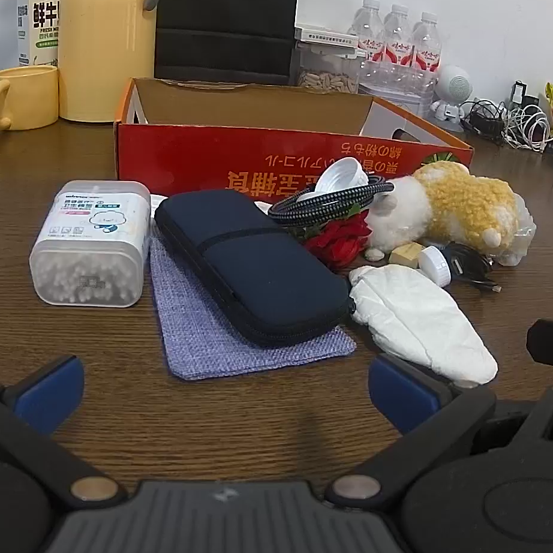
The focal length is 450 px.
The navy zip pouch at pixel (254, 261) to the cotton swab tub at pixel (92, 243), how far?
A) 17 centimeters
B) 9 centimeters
B) 9 centimeters
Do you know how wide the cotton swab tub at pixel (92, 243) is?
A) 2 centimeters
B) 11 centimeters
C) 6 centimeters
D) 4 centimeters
C) 6 centimeters
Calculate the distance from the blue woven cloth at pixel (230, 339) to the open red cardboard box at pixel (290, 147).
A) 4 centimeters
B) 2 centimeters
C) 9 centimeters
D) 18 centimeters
D) 18 centimeters
